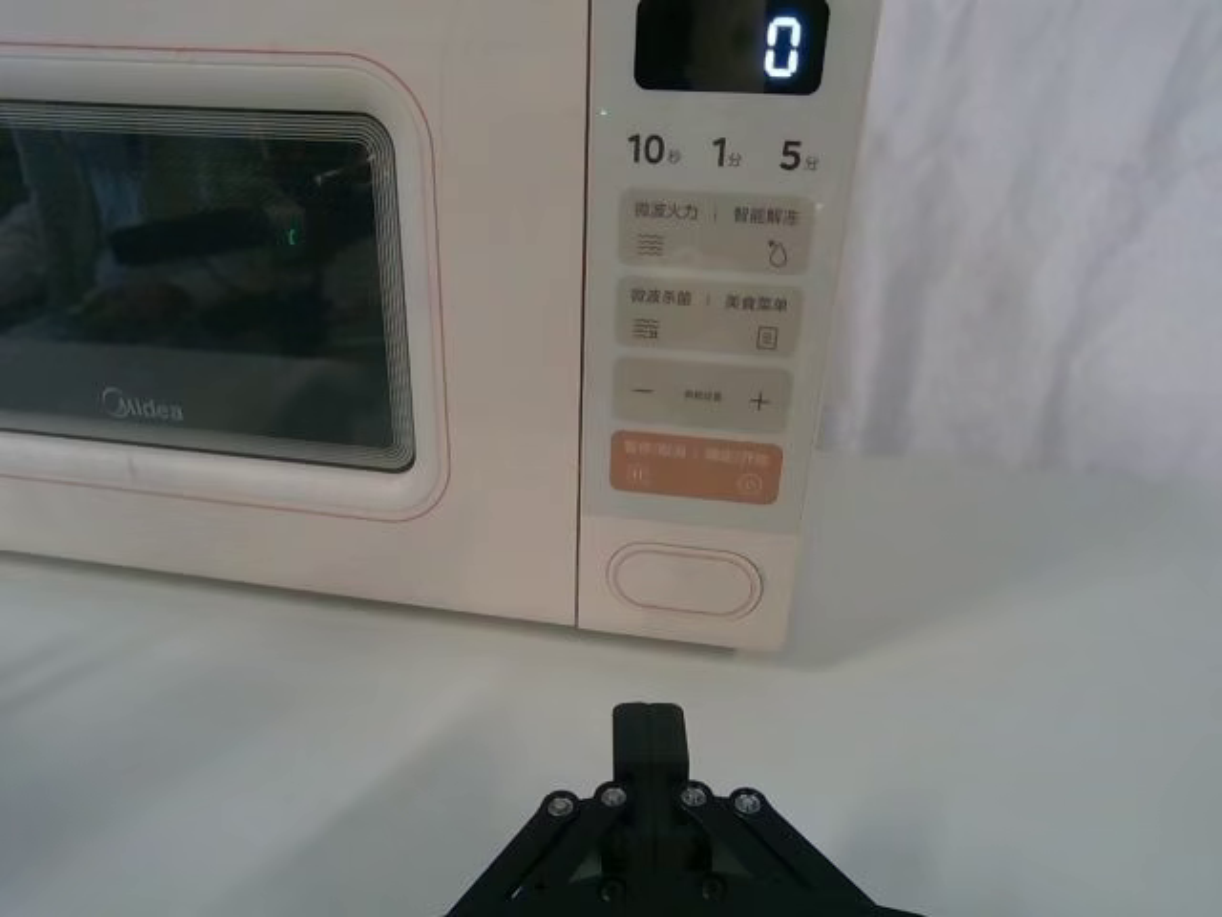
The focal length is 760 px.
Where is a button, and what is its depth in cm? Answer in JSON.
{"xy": [682, 577], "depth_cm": 27.9}
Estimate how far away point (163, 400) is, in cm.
29.3
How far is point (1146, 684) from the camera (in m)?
0.30
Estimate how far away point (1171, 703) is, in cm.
29.1
